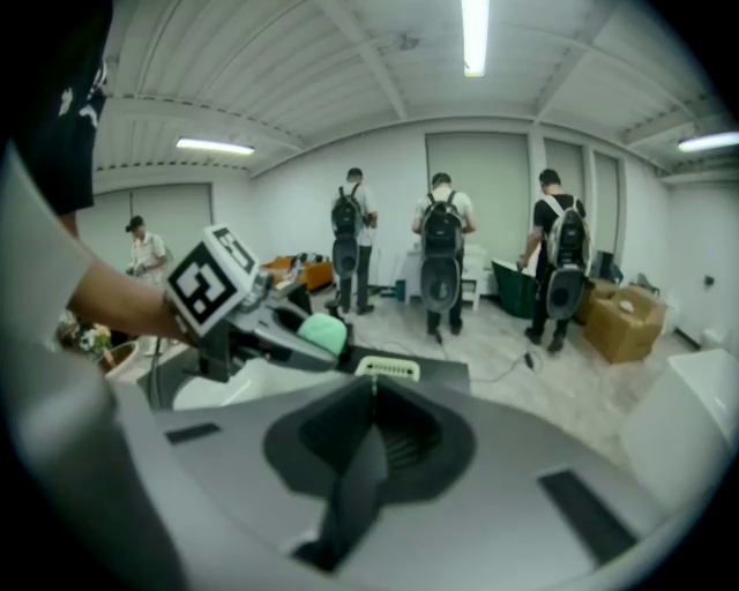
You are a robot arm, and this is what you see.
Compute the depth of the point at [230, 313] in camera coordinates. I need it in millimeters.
125 millimeters
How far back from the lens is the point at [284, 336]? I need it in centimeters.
15 centimeters
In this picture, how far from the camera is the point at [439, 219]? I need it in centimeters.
119 centimeters
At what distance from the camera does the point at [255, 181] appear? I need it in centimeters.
344 centimeters
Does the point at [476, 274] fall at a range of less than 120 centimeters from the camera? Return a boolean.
false
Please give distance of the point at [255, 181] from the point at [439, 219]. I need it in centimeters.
471 centimeters
